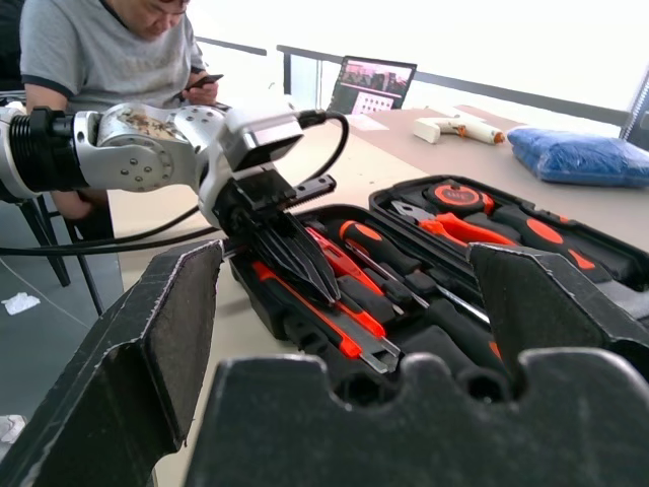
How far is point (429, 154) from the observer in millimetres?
622

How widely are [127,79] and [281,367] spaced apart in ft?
3.66

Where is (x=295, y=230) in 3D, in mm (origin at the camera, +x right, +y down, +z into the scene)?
(-18, -8, 288)

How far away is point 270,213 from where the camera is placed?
27.8 cm

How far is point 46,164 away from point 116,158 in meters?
0.05

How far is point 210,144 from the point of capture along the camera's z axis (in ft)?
0.92

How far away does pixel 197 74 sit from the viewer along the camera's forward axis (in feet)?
3.66

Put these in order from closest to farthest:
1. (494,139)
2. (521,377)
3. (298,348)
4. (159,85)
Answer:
(521,377)
(298,348)
(494,139)
(159,85)

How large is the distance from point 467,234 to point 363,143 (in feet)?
1.21

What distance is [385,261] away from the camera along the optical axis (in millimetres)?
314

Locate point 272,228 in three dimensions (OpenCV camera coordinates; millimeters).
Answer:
(-35, -9, 286)

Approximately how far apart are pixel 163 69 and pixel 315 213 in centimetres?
87.1

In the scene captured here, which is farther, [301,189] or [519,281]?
[301,189]

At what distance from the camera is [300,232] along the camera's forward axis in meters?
0.29

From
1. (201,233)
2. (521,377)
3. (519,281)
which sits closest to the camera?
(521,377)

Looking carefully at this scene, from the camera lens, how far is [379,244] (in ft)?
1.06

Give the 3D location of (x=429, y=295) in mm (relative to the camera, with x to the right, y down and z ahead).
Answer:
(76, 38, 282)

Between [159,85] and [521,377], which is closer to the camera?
[521,377]

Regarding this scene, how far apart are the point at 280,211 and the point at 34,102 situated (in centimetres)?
86.6

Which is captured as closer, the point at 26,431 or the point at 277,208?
the point at 26,431

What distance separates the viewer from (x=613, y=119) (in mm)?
758

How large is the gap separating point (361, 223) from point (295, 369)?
0.31 metres

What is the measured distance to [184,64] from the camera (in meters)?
1.08
